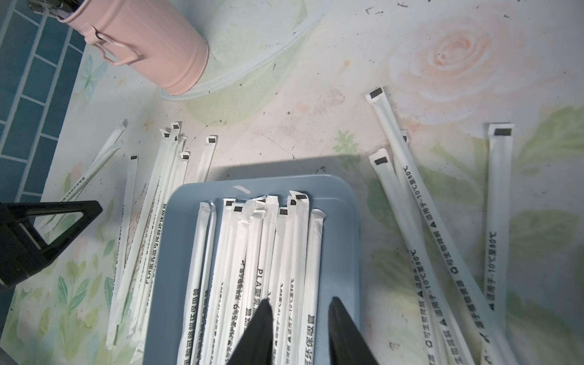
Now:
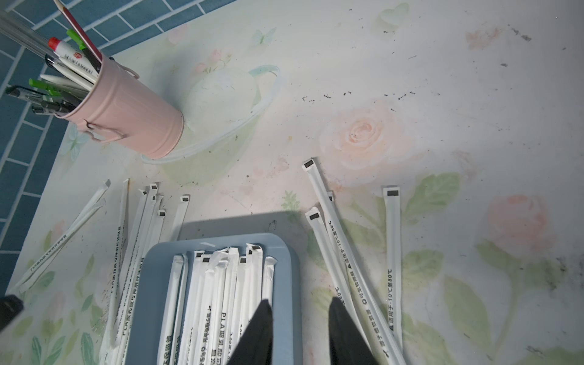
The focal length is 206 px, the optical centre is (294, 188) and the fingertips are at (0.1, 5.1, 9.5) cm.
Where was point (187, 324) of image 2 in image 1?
[216, 278]
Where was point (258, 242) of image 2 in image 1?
[305, 190]
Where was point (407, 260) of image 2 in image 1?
[517, 223]
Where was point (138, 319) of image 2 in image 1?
[161, 269]
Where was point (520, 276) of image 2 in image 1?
out of view
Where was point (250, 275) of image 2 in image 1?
[293, 229]
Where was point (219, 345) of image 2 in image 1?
[254, 304]
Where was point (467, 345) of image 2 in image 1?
out of view
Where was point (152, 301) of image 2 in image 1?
[177, 250]
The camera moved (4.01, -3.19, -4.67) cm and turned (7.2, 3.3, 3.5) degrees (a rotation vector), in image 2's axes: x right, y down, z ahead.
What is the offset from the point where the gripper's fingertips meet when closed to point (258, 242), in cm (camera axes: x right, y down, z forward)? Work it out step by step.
Match in image 1: (305, 190)
Lens distortion: small
Without the rotation = (305, 190) rotated by (-7.2, -3.3, -3.5) degrees = (294, 216)
Parallax in x = 294 - 258 = 36 px
Pixels from centre = 294 - 294 = 0 px
Depth = (focal length * move right - pixels from centre * move ahead) / parallax = (206 * 4.01 - 0 * (-4.67)) / 36 = (826.06 - 0) / 36 = 826.06 / 36 = 22.9 cm
Right of the camera ~ -4.0 cm
Down from the camera ~ 5.6 cm
Offset = (right, down, depth) - fingertips = (-4.0, 5.6, 22.9) - (0.1, 5.1, 9.5) = (-4.1, 0.5, 13.4) cm
Between the fingers? no
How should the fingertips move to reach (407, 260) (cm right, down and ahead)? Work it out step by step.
Match in image 1: (517, 223)
Lens distortion: small
Without the rotation = (517, 223) rotated by (-7.2, -3.3, -3.5) degrees = (500, 234)
Parallax in x = 500 - 407 = 93 px
Pixels from centre = 500 - 294 = 206 px
Depth = (focal length * move right - pixels from centre * move ahead) / parallax = (206 * 4.01 - 206 * (-4.67)) / 93 = (826.06 - (-962.02)) / 93 = 1788.08 / 93 = 19.2 cm
Right of the camera ~ 10.5 cm
Down from the camera ~ 6.3 cm
Offset = (right, down, depth) - fingertips = (10.5, 6.3, 19.2) - (0.1, 5.1, 9.5) = (10.4, 1.2, 9.7) cm
Between the fingers? no
